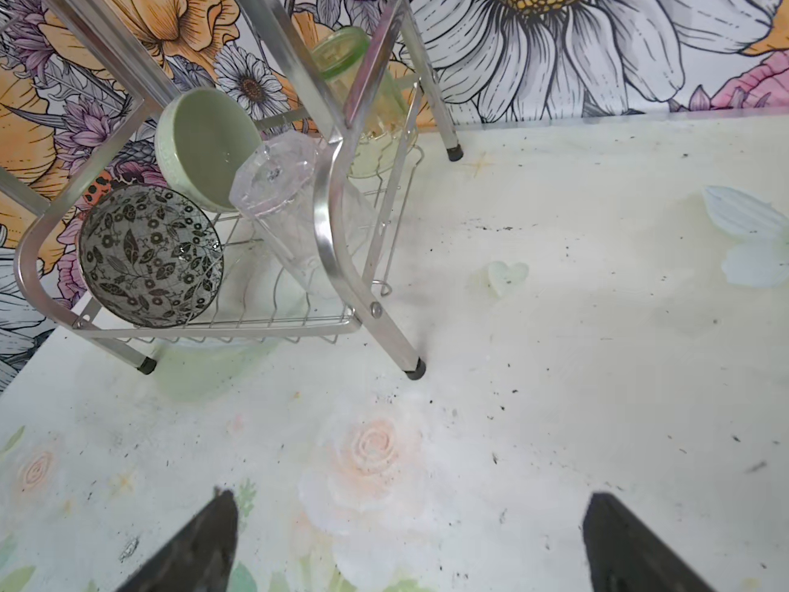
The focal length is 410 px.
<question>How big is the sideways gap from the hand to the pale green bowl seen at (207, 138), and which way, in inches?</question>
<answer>left: 7.9 inches</answer>
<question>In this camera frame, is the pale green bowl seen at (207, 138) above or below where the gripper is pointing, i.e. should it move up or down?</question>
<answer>up</answer>
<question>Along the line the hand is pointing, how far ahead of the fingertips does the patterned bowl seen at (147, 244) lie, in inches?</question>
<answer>12.0 inches</answer>
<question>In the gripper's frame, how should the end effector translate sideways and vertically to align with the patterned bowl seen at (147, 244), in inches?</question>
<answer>left: 9.8 inches, then down: 2.2 inches</answer>
